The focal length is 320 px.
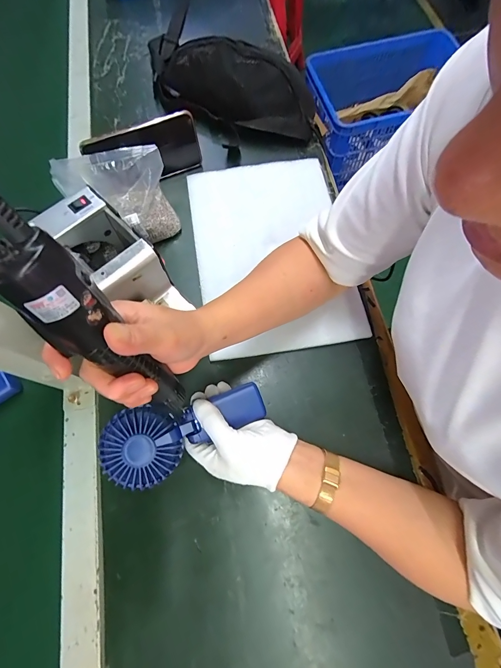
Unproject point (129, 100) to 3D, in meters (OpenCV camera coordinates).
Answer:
(-0.228, -0.438, 0.593)

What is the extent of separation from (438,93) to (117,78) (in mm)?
640

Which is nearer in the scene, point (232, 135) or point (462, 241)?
point (462, 241)

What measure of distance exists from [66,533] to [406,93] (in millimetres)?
1852

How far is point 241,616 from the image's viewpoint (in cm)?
33.1

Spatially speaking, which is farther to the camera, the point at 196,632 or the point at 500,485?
the point at 196,632

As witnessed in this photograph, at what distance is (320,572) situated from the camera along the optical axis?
342 mm

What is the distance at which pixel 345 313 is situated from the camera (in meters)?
0.43

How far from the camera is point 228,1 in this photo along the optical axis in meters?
0.70

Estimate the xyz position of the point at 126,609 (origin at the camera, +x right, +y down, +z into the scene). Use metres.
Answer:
(-0.130, 0.288, 0.330)

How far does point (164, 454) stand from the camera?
332 millimetres

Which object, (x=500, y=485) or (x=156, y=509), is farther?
(x=156, y=509)

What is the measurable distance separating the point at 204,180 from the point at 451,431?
0.49m

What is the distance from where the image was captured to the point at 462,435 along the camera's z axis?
232mm

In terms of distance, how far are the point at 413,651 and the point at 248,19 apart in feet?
3.62

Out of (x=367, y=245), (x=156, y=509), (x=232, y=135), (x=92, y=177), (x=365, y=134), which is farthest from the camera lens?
(x=365, y=134)

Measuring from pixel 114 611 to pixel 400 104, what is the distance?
1879mm

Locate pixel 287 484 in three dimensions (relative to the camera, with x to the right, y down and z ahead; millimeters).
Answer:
(37, 149, 312)

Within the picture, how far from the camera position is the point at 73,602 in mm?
331

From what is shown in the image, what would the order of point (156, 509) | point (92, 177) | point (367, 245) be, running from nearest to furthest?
point (367, 245)
point (156, 509)
point (92, 177)

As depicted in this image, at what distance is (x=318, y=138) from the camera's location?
56.0 centimetres

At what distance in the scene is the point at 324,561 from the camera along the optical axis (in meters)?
0.35

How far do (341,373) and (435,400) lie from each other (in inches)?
6.58
